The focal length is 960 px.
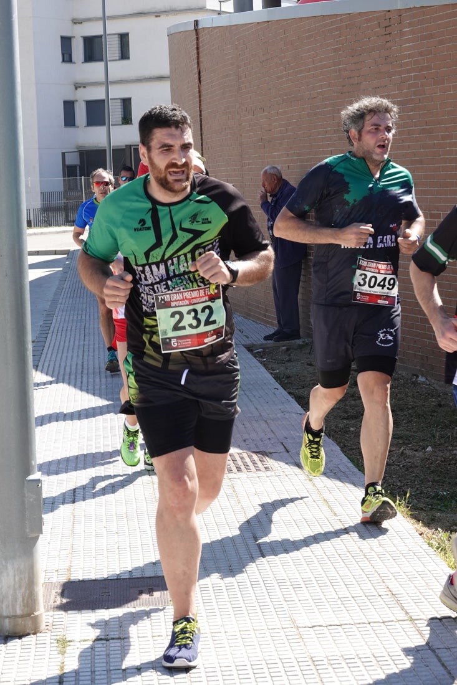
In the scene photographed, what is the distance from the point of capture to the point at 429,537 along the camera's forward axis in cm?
523

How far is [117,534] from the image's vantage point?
17.0 feet

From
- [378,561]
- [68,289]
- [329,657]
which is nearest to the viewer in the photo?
[329,657]

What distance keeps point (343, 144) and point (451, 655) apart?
7.27 meters

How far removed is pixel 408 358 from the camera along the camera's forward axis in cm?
939

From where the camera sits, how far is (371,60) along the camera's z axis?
377 inches

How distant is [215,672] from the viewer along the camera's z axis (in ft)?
12.1

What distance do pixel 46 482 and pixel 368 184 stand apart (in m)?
2.77

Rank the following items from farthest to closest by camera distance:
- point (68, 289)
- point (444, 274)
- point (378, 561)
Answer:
point (68, 289) > point (444, 274) > point (378, 561)

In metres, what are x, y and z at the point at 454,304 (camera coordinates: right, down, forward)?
(1.97, -0.33, 8.30)

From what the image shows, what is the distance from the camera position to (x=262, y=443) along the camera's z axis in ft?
23.0

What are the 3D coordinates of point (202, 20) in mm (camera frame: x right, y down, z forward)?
(-375, -4720, 14000)

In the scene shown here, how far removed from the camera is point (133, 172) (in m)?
14.3

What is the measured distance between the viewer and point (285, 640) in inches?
156

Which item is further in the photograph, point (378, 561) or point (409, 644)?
point (378, 561)

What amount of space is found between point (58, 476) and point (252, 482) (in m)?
1.29

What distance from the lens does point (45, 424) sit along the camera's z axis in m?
7.78

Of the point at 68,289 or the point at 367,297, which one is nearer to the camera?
the point at 367,297

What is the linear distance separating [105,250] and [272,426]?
369 centimetres

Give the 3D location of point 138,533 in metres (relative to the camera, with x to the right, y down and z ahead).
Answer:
(-0.49, 1.04, 5.20)

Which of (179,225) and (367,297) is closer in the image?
(179,225)

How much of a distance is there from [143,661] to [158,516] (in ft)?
1.90

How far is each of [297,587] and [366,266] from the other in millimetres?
1844
